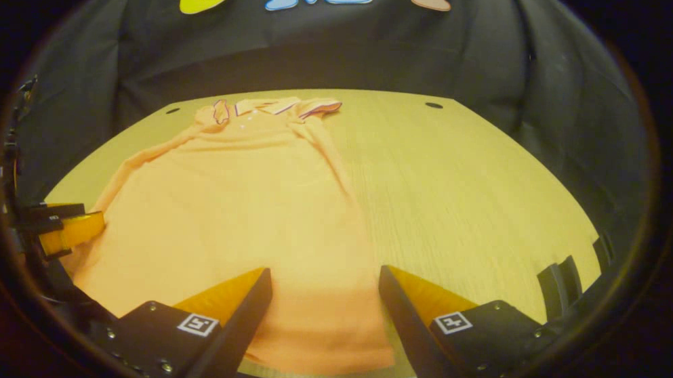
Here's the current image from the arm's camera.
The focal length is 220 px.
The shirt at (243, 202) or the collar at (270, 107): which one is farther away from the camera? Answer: It would be the collar.
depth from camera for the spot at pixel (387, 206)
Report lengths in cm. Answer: Roughly 22.5 cm.
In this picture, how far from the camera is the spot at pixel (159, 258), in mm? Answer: It's about 151 mm away.
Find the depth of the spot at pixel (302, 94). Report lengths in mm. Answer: Somewhere near 609 mm.
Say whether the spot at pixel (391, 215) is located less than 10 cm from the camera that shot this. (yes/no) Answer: No.
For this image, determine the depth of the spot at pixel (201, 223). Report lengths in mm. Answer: The spot at pixel (201, 223) sits about 194 mm away.
